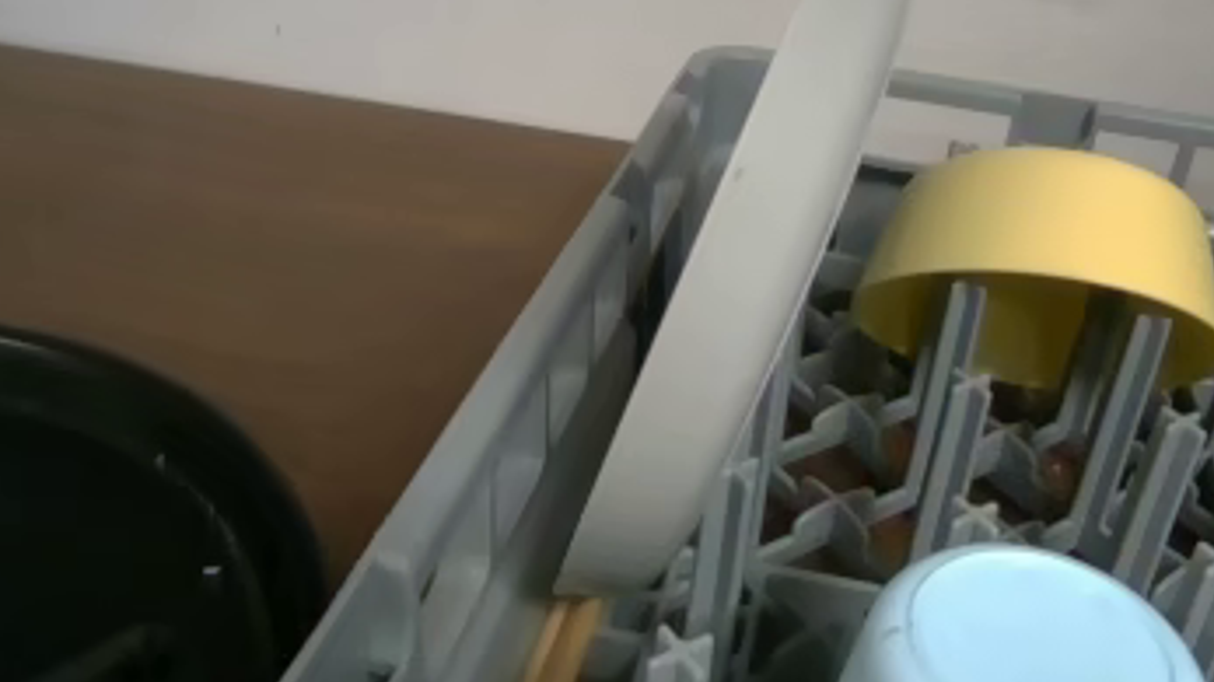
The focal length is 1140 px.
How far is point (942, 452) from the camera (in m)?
0.303
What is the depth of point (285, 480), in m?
0.344
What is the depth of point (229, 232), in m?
0.507
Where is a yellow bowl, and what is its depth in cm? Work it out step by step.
Location: (1047, 222)
Opposite edges: (869, 267), (1212, 267)
Span in the image = 1212 - 869 = 343 px
Real span ≈ 10.0 cm
Depth = focal length × real span / span in the image = 1140 × 10.0 / 343 = 33.2 cm
